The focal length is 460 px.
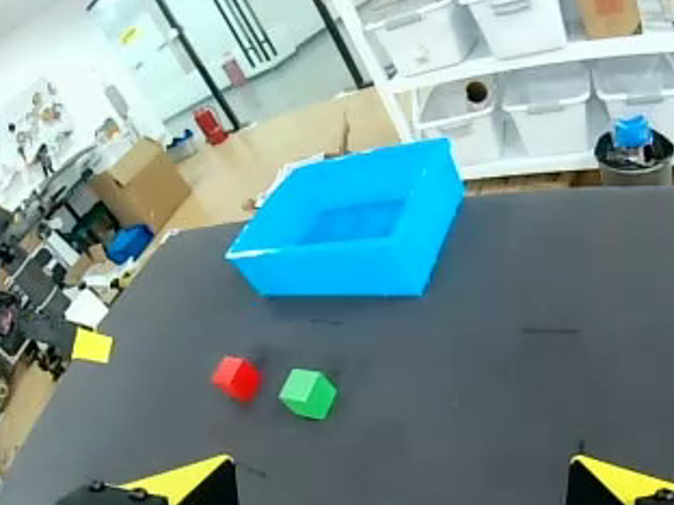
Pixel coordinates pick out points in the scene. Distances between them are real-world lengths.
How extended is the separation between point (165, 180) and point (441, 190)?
3414mm

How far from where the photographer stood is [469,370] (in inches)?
12.71

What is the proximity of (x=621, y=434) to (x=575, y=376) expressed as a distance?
5.6 cm

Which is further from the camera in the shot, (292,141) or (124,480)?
(292,141)

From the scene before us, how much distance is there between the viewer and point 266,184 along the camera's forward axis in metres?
2.85

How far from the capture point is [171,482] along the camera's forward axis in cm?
8.9

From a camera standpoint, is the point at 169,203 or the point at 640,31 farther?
the point at 169,203

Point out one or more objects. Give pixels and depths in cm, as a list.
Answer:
- blue box [355,223]: 56.0 cm

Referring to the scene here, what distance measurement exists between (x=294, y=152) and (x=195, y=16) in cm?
197.9

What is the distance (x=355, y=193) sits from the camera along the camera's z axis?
57.3 cm

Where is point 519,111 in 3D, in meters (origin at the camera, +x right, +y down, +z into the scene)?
(0.585, -0.488, 1.390)

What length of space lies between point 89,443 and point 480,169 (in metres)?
1.50

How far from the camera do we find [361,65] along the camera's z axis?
3.48 meters

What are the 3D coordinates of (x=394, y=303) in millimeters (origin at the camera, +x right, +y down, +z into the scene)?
(53, 47, 421)

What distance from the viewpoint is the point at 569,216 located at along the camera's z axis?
392 mm

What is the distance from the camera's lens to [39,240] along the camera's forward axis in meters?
3.46

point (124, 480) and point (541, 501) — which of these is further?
point (124, 480)

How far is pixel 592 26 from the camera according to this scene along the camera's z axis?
1.07m
